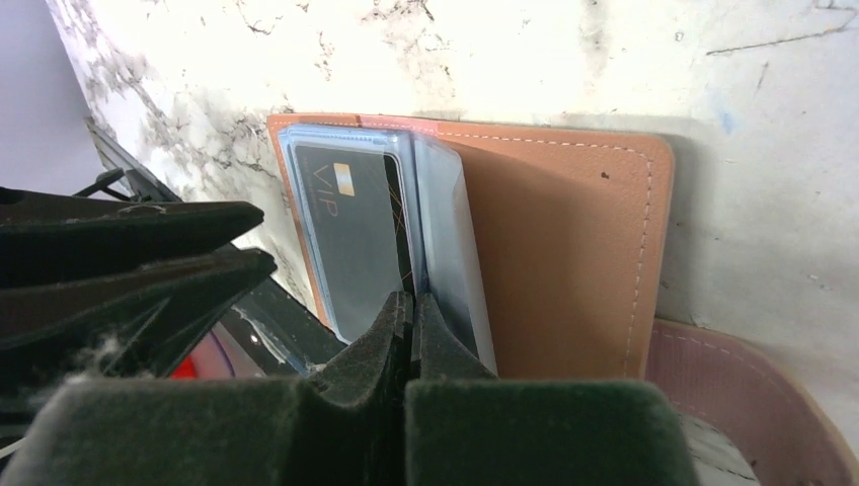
lateral correction for the card holder @ (567,186): Right.
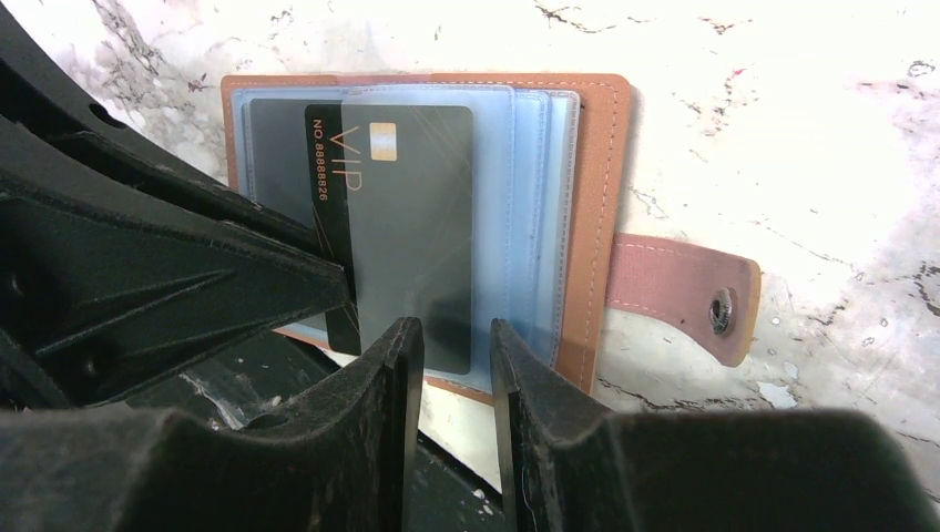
lateral correction for the black VIP credit card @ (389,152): Left.
